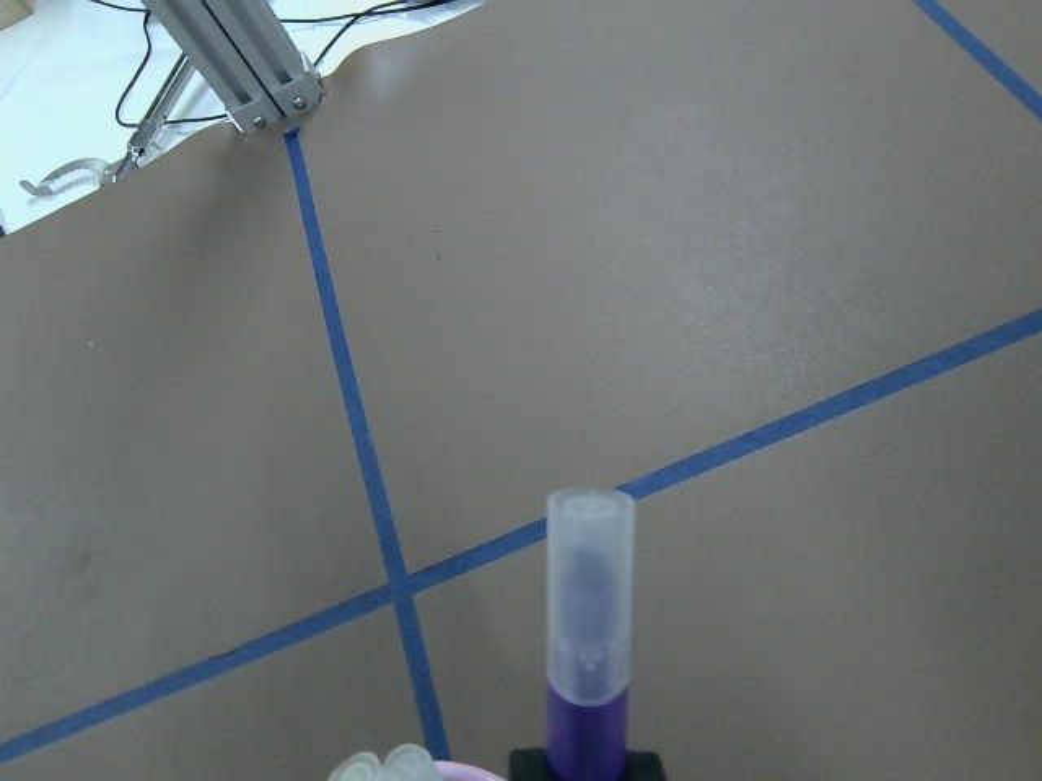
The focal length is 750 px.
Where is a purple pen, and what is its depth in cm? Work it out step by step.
Pixel: (588, 521)
Endpoints: (547, 634), (630, 634)
Span in pixels = 630 − 547 = 83 px
Physical span ≈ 1.6 cm
Depth = focal length × physical span / span in pixels = 750 × 1.6 / 83 = 14.5 cm
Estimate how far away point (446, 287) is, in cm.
44.5
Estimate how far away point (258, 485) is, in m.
0.417
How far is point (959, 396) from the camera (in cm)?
33.3
